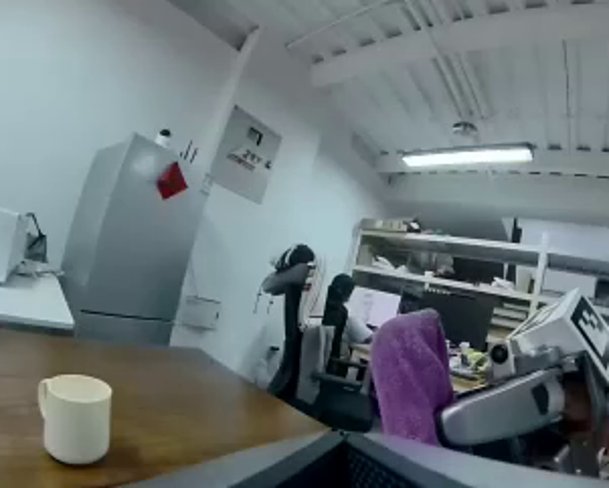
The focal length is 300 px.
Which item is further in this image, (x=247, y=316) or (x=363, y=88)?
(x=363, y=88)

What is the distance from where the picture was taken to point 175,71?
6.614 ft

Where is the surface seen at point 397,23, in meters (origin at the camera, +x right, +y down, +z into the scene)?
(0.625, -1.615, 1.933)

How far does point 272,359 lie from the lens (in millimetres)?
2616

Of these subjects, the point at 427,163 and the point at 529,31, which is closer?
the point at 529,31

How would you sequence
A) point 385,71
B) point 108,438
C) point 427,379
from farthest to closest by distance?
point 385,71, point 108,438, point 427,379

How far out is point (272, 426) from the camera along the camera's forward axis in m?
0.560

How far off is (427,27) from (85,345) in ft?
8.297

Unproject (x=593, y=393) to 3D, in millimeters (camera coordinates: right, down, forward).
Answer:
(198, 99, 140)

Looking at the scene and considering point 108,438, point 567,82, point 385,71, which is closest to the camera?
point 108,438

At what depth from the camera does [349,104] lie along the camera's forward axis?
10.002 ft

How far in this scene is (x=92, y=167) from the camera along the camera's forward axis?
1.625 m

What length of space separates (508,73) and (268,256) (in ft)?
7.945

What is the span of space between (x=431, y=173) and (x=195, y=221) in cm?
319.4

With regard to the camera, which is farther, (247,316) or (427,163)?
(427,163)

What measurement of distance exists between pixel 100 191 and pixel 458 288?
9.242 ft

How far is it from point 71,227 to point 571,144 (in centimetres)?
409.5

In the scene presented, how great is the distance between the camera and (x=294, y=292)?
1.616m

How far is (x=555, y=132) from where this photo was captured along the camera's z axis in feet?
7.528

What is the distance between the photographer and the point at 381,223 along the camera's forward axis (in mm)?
3389

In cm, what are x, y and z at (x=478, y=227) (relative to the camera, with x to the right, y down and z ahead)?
(225.5, -25.6, 361.8)

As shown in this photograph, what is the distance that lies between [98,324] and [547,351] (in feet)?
5.377

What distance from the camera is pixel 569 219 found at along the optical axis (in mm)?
2718
